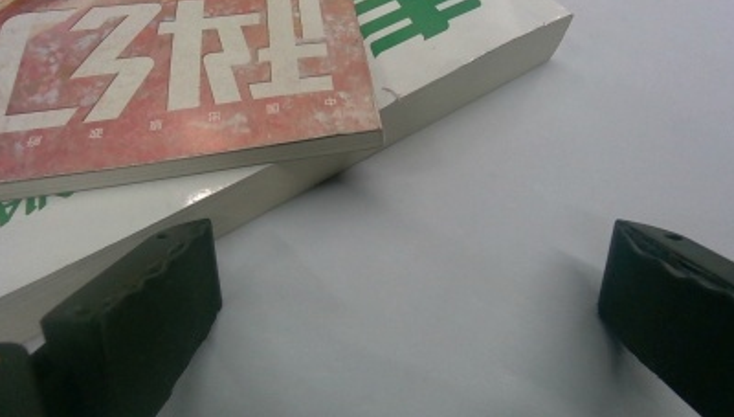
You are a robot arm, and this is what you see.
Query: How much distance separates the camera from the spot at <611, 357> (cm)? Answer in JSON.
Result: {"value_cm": 8.9}
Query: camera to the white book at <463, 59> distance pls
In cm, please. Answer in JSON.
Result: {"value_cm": 10.6}
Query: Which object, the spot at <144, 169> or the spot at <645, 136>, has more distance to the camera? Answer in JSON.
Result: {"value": "spot at <645, 136>"}
